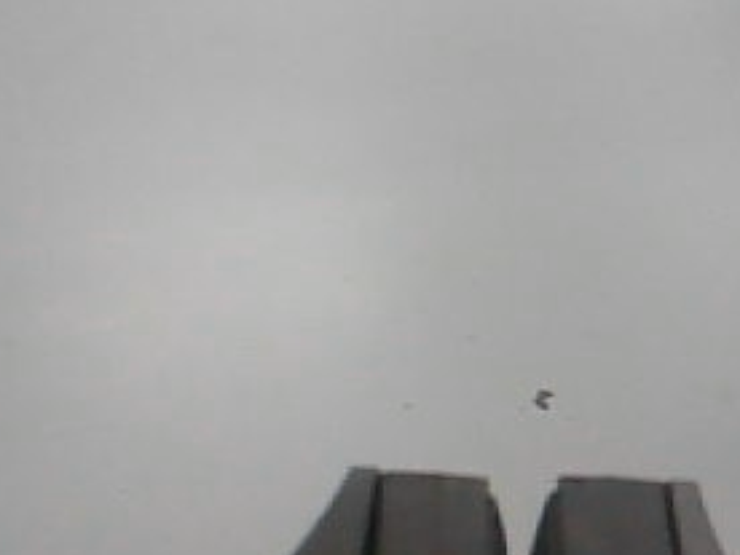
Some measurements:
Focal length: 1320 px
The camera is separated from pixel column 365, row 229 by 4.8 ft.
The scene depth at pixel column 113, row 282 is 4.8 ft.
The depth of pixel column 95, row 245 is 4.9 ft.
Pixel column 575, row 127 lies at roughly 5.1 ft from the camera.
